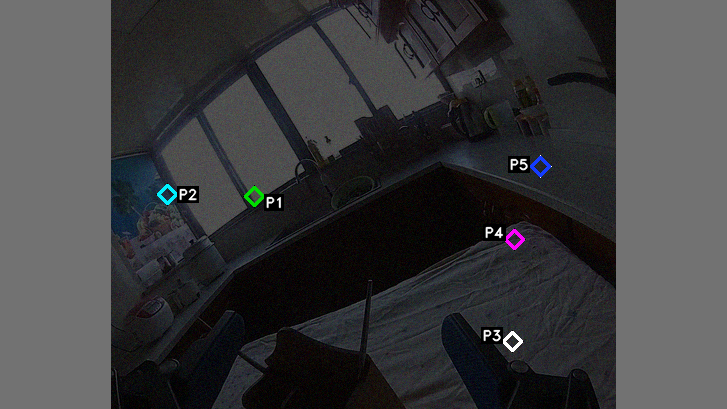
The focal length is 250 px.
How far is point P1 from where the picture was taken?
About 84.4 inches from the camera.
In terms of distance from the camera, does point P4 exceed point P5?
No
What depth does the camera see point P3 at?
About 9.9 inches.
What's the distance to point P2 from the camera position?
Close to 77.6 inches.
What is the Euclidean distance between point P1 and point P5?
Estimated: 84.9 inches.
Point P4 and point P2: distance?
Roughly 107.0 inches.
